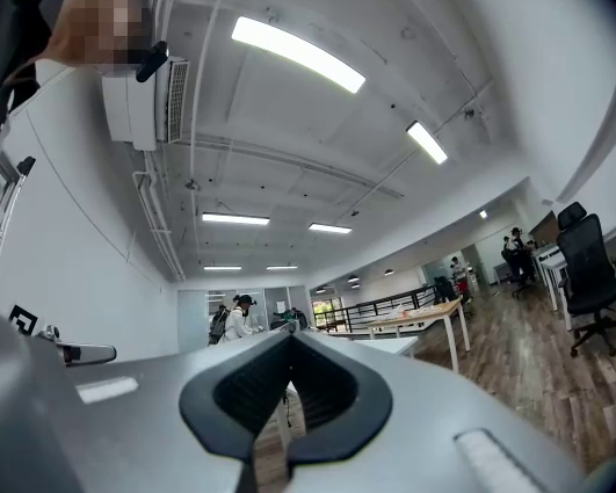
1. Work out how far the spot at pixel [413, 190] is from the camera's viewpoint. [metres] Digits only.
4.07
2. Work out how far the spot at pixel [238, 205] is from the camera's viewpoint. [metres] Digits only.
3.85
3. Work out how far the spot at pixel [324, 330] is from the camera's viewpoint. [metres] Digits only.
6.17
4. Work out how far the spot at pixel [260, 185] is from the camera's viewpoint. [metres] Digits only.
3.39
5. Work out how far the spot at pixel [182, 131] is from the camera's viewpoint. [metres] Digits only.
1.73
